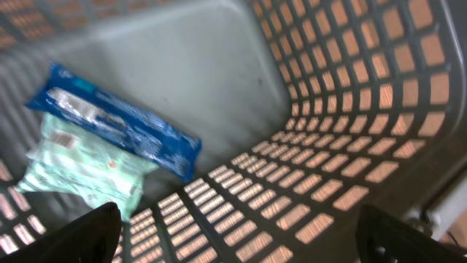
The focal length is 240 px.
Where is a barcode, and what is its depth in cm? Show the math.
Position in the image: (60, 138)
Opposite edges: (52, 134), (74, 143)
Apparent span = sqrt((74 - 52)^2 + (143 - 134)^2) = 24 px
Physical span ≈ 2.5 cm
Depth = focal length * physical span / apparent span = 240 * 2.5 / 24 = 25.0 cm
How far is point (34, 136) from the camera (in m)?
0.272
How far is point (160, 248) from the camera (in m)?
0.218
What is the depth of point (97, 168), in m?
0.272
